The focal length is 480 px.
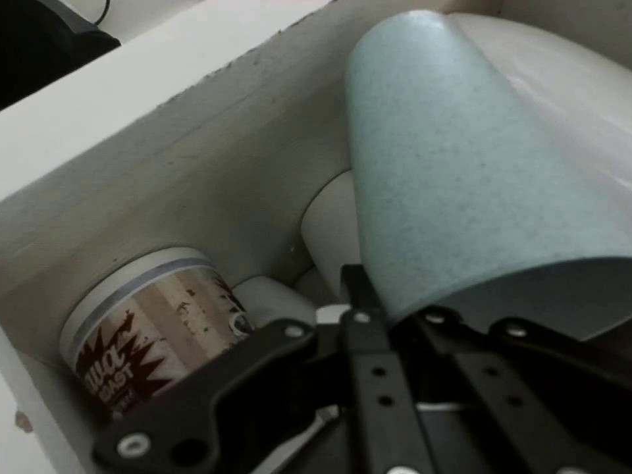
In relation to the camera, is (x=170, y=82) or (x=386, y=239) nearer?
(x=386, y=239)

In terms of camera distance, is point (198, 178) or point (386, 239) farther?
point (198, 178)

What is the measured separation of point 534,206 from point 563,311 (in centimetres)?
6.9

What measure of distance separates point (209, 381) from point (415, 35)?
0.147m

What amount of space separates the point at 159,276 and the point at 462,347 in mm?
162

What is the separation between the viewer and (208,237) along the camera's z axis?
0.272 m

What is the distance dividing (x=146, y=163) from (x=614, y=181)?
194 millimetres

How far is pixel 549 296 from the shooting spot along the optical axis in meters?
0.177

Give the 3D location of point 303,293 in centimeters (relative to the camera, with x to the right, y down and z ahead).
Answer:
(-1.1, 4.7, 40.1)

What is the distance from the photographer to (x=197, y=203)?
0.241m

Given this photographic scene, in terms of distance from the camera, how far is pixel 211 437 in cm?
8.6

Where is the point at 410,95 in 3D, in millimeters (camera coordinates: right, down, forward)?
(31, -47, 163)

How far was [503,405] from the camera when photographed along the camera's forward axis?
0.090 m

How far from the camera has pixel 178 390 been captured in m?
0.097

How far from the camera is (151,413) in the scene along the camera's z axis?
9.0 centimetres

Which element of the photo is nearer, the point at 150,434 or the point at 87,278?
the point at 150,434

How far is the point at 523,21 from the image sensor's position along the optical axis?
0.308 m
